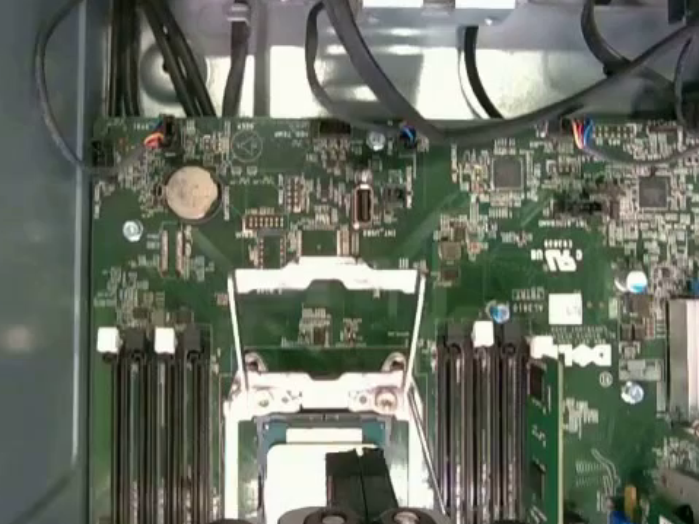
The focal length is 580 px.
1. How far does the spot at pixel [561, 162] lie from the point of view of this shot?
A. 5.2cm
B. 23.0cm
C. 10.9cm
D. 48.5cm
B. 23.0cm
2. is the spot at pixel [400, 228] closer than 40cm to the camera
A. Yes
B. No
A. Yes
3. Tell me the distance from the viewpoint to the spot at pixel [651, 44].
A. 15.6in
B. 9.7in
B. 9.7in
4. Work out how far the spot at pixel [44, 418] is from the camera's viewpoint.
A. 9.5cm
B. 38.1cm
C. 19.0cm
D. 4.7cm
C. 19.0cm
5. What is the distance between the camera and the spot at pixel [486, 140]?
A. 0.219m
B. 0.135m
A. 0.219m
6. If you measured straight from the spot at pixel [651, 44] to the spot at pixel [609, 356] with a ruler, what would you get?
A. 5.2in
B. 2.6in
A. 5.2in
